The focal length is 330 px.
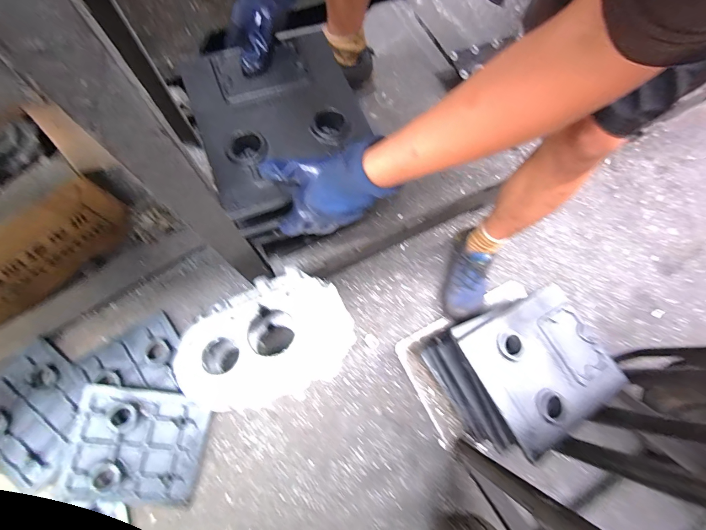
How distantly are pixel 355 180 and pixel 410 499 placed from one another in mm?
679

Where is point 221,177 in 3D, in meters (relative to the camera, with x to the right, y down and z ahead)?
(-0.164, -0.109, 0.409)

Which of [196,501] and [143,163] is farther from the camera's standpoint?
[196,501]

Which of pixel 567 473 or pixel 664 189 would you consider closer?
pixel 567 473

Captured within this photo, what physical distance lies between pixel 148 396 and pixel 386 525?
1.821ft

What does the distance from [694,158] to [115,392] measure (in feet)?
5.385

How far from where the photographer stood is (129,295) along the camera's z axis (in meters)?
0.753

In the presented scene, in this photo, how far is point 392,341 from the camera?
2.575 ft

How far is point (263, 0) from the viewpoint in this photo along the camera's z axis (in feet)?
1.345

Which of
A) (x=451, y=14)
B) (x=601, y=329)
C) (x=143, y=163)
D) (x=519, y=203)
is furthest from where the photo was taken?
(x=451, y=14)

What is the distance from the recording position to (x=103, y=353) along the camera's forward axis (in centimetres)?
70.3

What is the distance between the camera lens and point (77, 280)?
2.485ft

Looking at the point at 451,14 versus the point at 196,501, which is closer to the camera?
the point at 196,501

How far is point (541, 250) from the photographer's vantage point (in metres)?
0.885

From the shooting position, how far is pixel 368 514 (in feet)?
2.206

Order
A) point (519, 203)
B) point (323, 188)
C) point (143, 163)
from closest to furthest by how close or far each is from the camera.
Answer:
point (143, 163)
point (323, 188)
point (519, 203)

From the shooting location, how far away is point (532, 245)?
90.0 cm

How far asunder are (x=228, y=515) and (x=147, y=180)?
677 mm

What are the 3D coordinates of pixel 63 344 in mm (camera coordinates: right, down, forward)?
(-629, 173, 712)

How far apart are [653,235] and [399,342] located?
0.772 meters

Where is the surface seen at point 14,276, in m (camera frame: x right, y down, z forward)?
(-0.673, 0.022, 0.651)

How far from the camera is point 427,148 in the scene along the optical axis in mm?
291

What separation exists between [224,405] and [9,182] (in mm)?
611
